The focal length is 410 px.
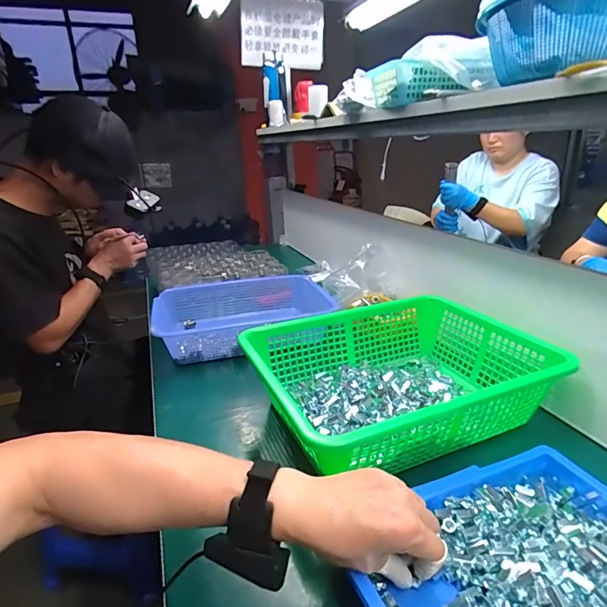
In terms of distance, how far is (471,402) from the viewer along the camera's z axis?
18.49 inches

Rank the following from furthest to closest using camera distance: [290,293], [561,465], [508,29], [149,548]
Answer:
[149,548] > [290,293] > [508,29] > [561,465]

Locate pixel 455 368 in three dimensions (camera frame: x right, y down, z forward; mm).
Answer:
(265, 114, 719)

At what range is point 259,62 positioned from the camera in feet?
5.141

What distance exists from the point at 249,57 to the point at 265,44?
0.285ft

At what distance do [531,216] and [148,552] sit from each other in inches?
62.02

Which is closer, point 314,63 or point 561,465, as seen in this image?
point 561,465

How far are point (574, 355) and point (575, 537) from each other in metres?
0.250

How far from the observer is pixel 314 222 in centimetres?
156.2

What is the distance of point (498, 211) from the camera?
1.394 m

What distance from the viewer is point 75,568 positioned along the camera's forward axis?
3.632 ft

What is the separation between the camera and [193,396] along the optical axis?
690mm

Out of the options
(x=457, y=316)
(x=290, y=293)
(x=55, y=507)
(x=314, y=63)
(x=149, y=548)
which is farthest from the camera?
(x=314, y=63)

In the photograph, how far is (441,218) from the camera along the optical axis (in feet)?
4.875

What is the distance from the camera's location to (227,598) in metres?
0.377

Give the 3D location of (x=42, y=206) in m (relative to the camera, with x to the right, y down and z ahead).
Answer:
(-0.603, -0.224, 0.953)

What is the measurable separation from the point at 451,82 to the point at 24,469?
76.4 cm

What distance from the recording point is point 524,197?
145.3 cm

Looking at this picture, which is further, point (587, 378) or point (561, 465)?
point (587, 378)

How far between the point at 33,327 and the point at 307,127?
2.710 ft

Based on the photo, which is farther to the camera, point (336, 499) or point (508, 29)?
point (508, 29)

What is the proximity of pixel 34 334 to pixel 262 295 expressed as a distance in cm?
48.7

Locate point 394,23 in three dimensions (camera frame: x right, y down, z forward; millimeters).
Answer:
(342, -1051, 1549)
